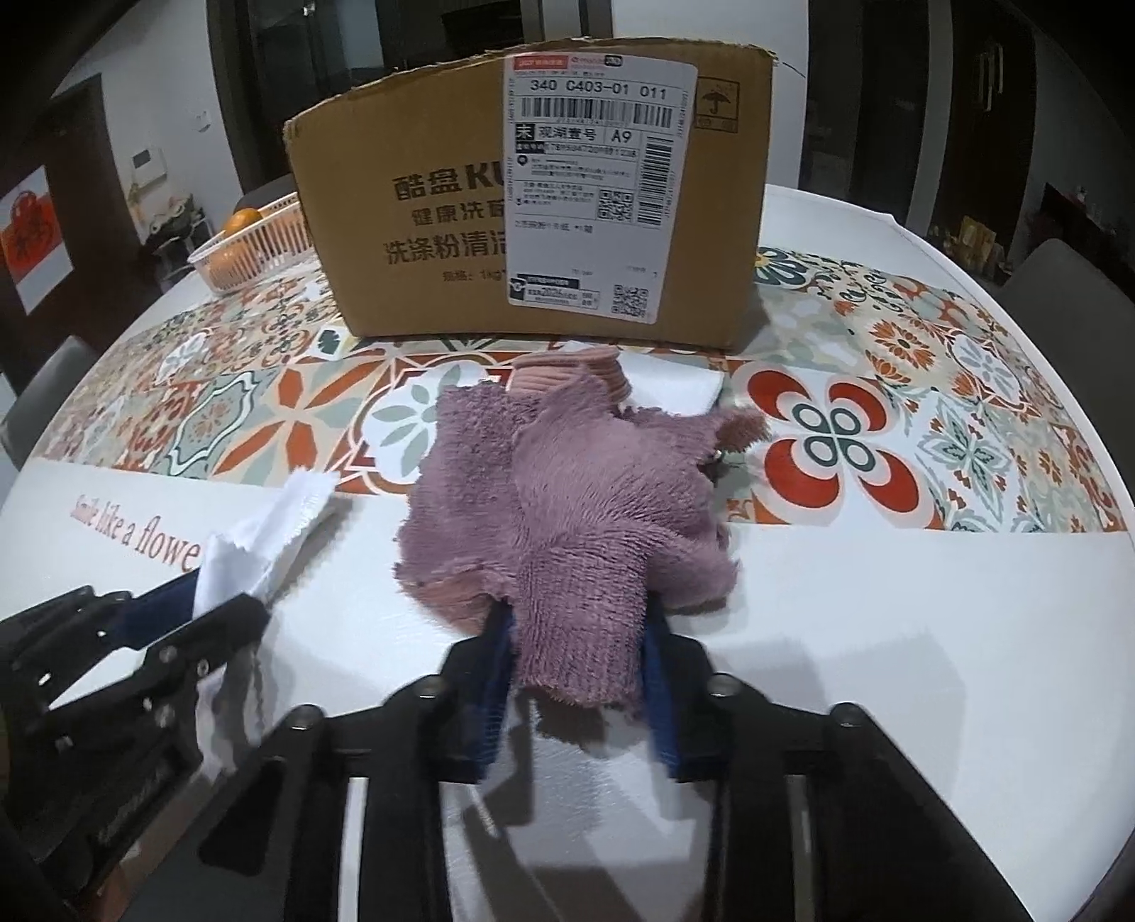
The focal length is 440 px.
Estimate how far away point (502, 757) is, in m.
0.104
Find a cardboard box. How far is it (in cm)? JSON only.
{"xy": [440, 213], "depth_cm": 16.8}
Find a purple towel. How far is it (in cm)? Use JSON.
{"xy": [561, 518], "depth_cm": 10.5}
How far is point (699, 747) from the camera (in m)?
0.063
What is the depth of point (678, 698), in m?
0.074
